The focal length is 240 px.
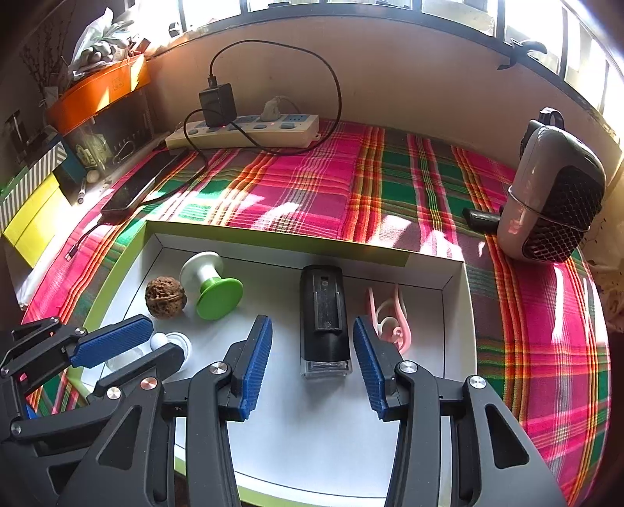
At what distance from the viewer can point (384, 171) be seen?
0.254 metres

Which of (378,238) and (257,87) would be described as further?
(257,87)

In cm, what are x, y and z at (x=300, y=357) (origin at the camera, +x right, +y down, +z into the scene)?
(-0.6, 5.7, 13.4)

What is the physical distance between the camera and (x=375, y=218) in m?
0.200

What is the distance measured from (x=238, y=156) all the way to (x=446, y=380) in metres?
0.318

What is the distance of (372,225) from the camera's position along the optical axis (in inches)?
7.71

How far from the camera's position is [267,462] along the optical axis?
95 mm

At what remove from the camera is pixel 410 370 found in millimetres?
74

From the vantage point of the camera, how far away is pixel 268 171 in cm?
25.5

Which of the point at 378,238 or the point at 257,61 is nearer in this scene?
the point at 378,238

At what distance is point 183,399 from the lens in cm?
6.3

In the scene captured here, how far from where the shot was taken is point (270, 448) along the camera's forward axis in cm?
10.1

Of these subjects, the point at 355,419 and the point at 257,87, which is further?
the point at 257,87

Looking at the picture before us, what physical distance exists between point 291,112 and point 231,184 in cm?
20.8

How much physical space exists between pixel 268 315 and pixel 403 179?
207mm

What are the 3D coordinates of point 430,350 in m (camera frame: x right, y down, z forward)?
(0.075, 0.056, 0.129)

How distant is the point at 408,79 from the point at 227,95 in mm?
279

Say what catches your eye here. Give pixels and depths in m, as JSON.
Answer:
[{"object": "black stamp", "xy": [323, 311], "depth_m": 0.127}]
